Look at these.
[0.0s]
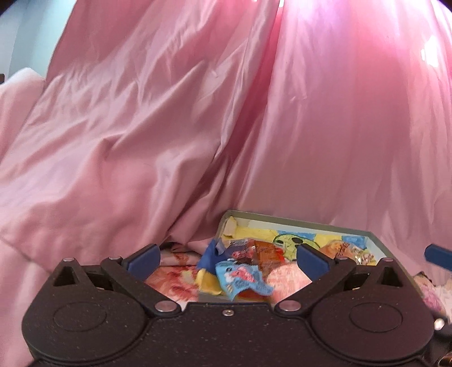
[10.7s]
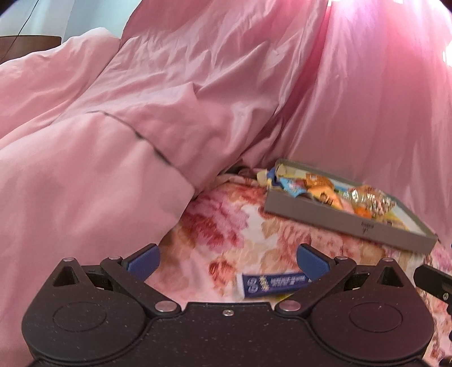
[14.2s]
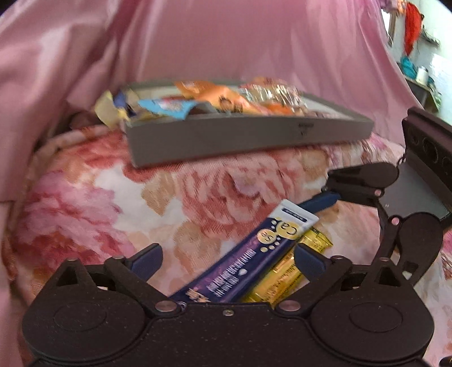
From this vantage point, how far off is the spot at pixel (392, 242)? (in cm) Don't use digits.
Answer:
Twelve centimetres
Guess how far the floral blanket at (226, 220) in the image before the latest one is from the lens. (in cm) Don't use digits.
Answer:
Thirty-one centimetres
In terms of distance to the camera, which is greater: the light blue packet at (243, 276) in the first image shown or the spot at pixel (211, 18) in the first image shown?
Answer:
The spot at pixel (211, 18) in the first image shown
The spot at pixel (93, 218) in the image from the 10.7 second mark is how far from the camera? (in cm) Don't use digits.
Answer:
Fifteen centimetres
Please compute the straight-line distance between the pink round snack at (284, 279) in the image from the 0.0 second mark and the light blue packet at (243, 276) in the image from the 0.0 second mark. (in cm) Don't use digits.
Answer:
Six centimetres
